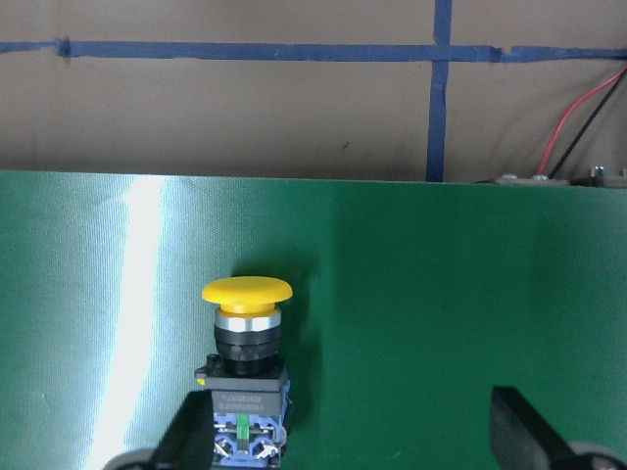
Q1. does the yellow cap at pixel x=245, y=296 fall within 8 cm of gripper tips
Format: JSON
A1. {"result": true}

